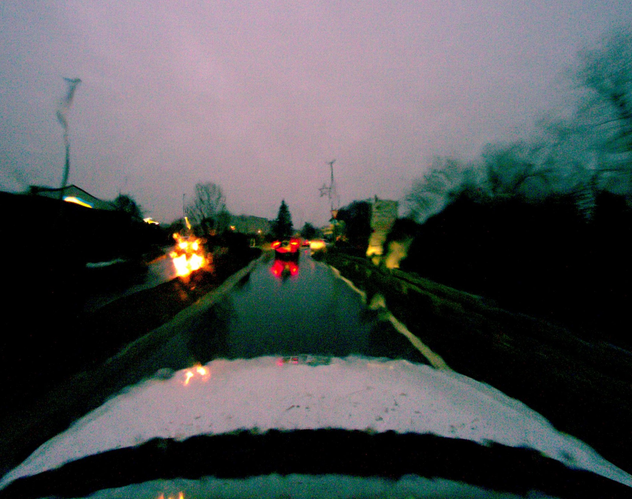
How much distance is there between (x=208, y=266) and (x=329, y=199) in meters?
17.5

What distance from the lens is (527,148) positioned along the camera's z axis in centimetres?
828

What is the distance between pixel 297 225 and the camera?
7693cm

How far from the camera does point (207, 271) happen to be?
11.7 meters

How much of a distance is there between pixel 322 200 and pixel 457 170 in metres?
14.9

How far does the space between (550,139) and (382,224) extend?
19.9 feet

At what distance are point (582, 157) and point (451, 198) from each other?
3.34 metres

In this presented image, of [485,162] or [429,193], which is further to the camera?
[429,193]

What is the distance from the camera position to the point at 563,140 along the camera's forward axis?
7626mm

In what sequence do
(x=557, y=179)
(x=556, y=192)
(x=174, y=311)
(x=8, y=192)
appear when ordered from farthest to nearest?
1. (x=8, y=192)
2. (x=557, y=179)
3. (x=556, y=192)
4. (x=174, y=311)

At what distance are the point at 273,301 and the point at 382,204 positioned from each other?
7.09m

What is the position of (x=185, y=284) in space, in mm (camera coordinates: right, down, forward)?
(-3873, 1009, 9242)

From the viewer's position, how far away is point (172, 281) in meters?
9.64

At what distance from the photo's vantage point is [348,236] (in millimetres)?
27784

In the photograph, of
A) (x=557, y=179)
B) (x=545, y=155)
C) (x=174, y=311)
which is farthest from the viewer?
(x=557, y=179)

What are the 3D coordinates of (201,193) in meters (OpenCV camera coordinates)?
(-4.21, -1.99, 11.35)

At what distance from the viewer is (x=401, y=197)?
15.8 m

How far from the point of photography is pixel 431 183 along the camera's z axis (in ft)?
48.1

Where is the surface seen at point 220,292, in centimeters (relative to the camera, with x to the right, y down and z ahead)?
(-258, 113, 842)

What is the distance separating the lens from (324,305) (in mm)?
27569

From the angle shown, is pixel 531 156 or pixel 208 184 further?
pixel 208 184

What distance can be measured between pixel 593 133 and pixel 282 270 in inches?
773

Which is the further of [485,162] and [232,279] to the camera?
[485,162]
